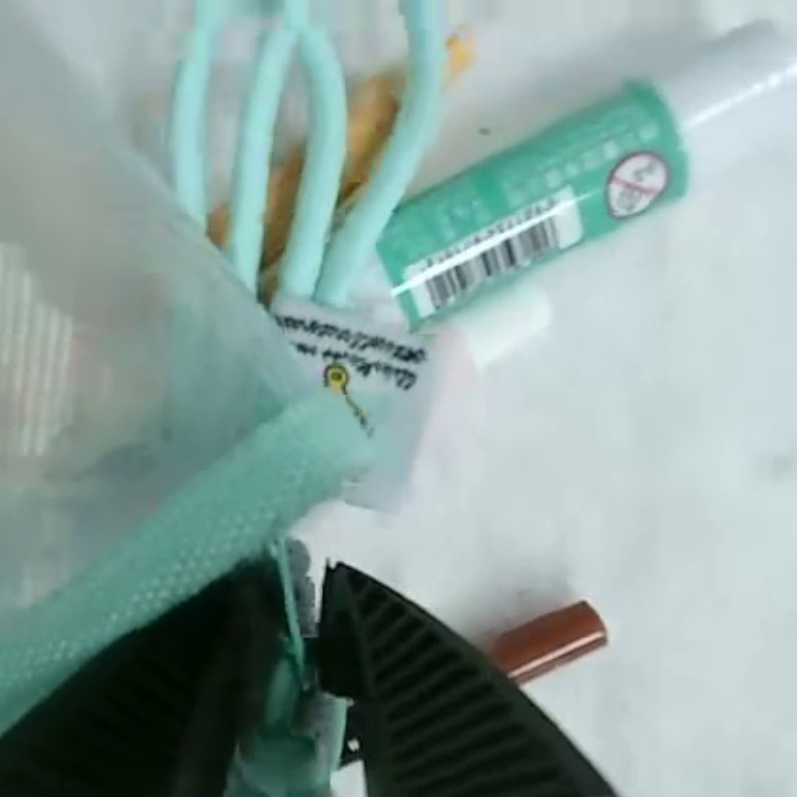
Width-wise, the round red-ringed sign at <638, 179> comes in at 1.3 centimetres.
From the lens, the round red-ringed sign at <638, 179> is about 15.2 centimetres away.
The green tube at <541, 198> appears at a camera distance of 15.1 centimetres.
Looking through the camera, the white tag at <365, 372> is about 15.2 centimetres away.
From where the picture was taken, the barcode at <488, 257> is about 15.3 centimetres away.
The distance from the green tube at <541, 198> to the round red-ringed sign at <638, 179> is 1.8 centimetres.
